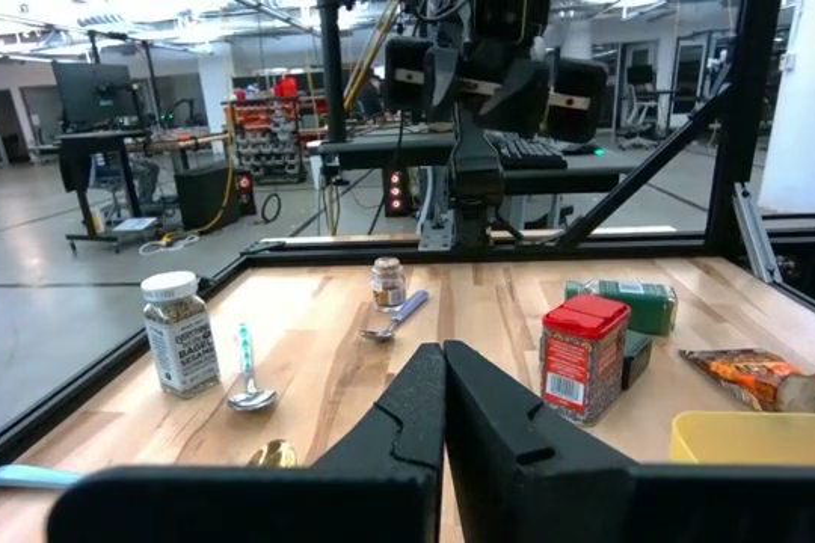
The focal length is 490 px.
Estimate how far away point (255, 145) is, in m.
4.955
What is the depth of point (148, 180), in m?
4.659
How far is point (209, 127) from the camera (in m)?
5.021
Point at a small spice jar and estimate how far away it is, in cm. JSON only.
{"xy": [174, 311], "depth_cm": 42.5}
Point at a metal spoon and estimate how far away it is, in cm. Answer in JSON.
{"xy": [379, 337], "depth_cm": 51.8}
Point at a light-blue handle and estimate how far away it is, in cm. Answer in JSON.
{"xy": [17, 475], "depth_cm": 34.4}
